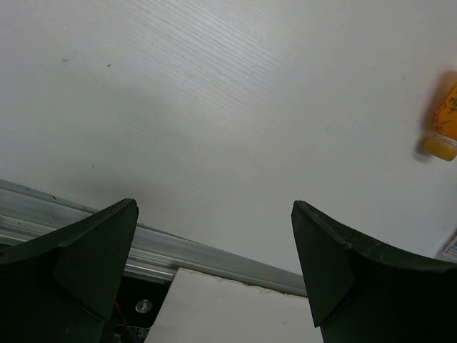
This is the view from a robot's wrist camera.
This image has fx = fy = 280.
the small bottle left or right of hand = right
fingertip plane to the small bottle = 18cm
